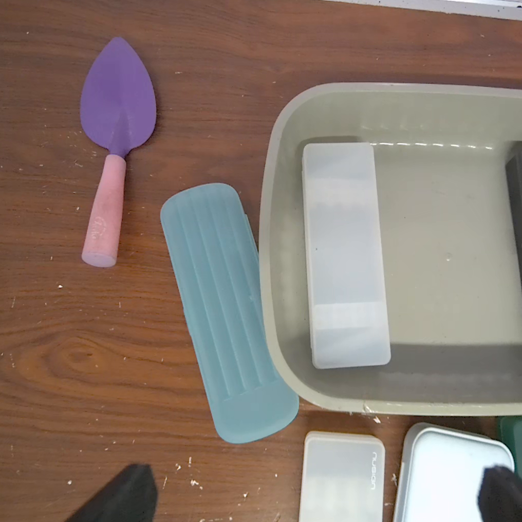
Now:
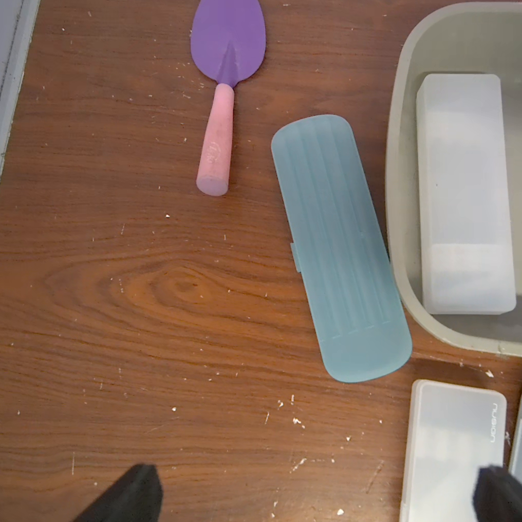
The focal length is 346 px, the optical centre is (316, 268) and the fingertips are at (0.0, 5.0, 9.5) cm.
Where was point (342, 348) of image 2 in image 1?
[232, 410]
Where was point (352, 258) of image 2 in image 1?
[241, 320]
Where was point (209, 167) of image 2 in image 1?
[94, 242]
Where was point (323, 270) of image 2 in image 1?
[213, 334]
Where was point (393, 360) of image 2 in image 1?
[281, 417]
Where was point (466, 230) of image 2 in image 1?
[346, 290]
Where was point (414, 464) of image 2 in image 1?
[305, 515]
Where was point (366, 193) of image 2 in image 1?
[254, 258]
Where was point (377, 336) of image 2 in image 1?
[266, 395]
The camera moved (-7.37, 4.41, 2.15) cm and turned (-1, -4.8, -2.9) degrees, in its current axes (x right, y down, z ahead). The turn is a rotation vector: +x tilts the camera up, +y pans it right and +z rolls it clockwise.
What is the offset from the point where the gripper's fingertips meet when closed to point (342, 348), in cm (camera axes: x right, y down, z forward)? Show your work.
Match in image 1: (232, 410)
Lens distortion: small
Corrected for the turn = (232, 410) rotated by (1, 4.8, 2.9) degrees = (256, 397)
Shift in x = 256 - 342 = -86 px
Pixels from centre = 256 - 316 = -60 px
Depth = (focal length × move right - pixels from centre × move ahead) / shift = (346 × (-7.37) - (-60) × 2.15) / (-86) = (-2550.02 - (-129)) / (-86) = -2421.02 / (-86) = 28.2 cm
Right of the camera ≈ 2.1 cm
Down from the camera ≈ 6.1 cm
From the fingertips = (right, down, depth) - fingertips = (2.1, 6.1, 28.2) - (0.0, 5.0, 9.5) = (2.1, 1.1, 18.7) cm
Would closing now pinch that exact spot? no
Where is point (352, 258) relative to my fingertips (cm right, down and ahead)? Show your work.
Match in image 1: (241, 320)
Lens distortion: small
Corrected for the turn = (241, 320) rotated by (1, 4.8, 2.9) degrees = (269, 310)
Shift in x = 269 - 352 = -83 px
Pixels from centre = 269 - 316 = -47 px
Depth = (focal length × move right - pixels from centre × move ahead) / shift = (346 × (-7.37) - (-47) × 2.15) / (-83) = (-2550.02 - (-101.05)) / (-83) = -2448.97 / (-83) = 29.5 cm
Right of the camera = (x - centre x) × depth / focal length = (352 - 316) × 29.5 / 346 = 3.1 cm
Down from the camera = (y - centre y) × depth / focal length = (258 - 268) × 29.5 / 346 = -0.9 cm
From the fingertips = (right, down, depth) - fingertips = (3.1, -0.9, 29.5) - (0.0, 5.0, 9.5) = (3.1, -5.9, 20.0) cm
Would closing now pinch that exact spot? no
